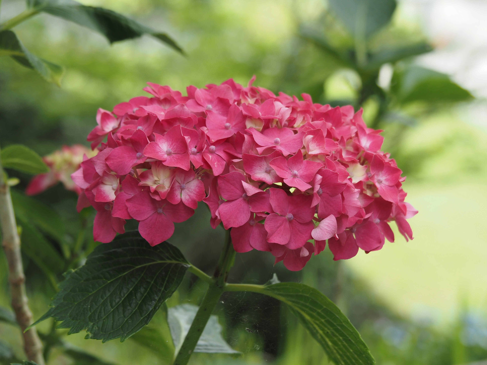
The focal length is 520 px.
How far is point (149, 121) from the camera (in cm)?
28.3
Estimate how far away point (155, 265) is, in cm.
29.8
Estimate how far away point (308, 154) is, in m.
0.273
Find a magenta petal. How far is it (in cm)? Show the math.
Location: (156, 228)
Opposite edges: (139, 231), (174, 225)
Apparent size = sqrt((174 - 139)^2 + (231 - 225)^2) = 36 px
Actual size ≈ 1.8 cm
Depth = focal length * actual size / apparent size = 520 * 1.8 / 36 = 26.0 cm
